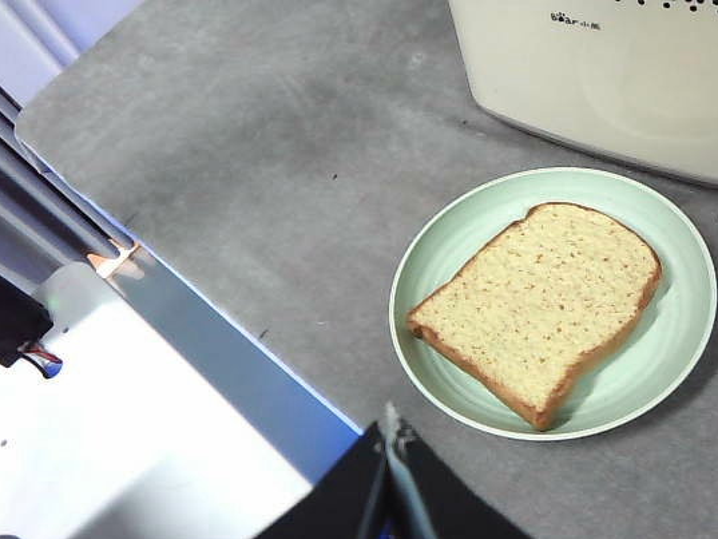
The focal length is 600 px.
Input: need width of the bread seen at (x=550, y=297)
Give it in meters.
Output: approximately 0.139 m
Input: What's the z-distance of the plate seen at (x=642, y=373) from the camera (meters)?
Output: approximately 0.351 m
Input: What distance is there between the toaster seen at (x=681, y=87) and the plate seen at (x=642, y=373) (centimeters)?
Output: approximately 16.2 cm
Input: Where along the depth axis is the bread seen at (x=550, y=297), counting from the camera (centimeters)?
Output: approximately 37.5 cm
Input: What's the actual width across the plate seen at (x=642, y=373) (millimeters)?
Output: approximately 192 mm
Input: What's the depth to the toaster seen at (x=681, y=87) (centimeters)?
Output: approximately 33.6 cm
